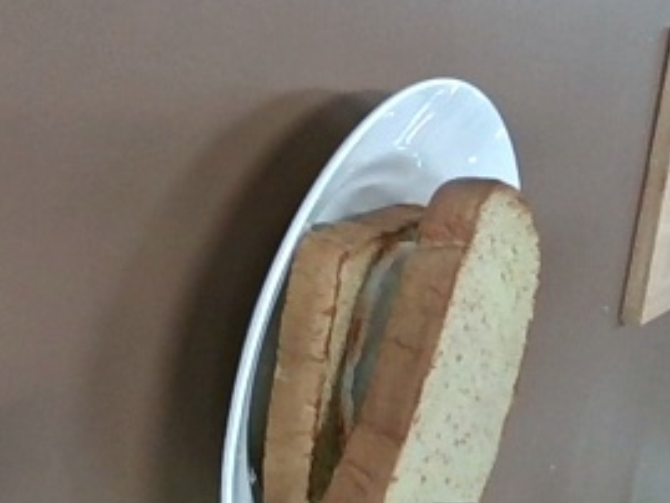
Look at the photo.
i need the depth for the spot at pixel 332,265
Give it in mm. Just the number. 304
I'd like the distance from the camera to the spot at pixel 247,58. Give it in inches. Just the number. 12.0
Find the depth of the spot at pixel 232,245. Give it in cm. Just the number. 32.2
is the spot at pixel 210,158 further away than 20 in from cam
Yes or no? No.
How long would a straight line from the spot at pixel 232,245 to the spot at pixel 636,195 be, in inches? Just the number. 20.3
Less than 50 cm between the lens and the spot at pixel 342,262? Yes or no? Yes.
